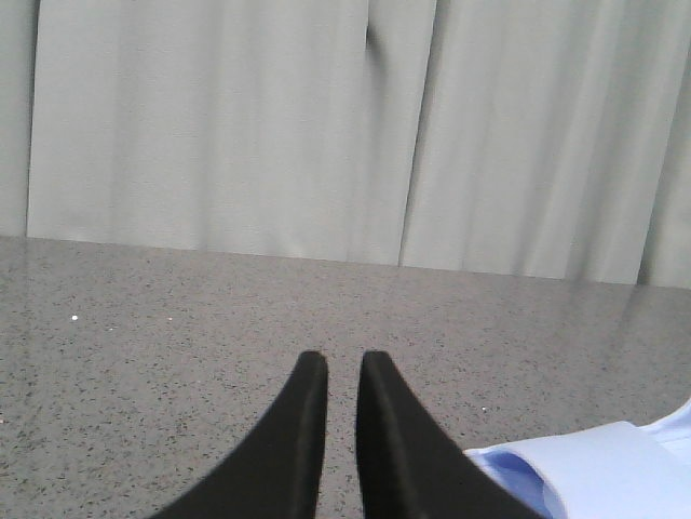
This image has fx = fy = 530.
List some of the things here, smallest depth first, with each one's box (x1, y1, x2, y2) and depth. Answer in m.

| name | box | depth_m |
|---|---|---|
| white curled paper | [465, 400, 691, 519] | 0.252 |
| white curtain | [0, 0, 38, 236] | 0.522 |
| white curtain | [28, 0, 691, 287] | 0.731 |

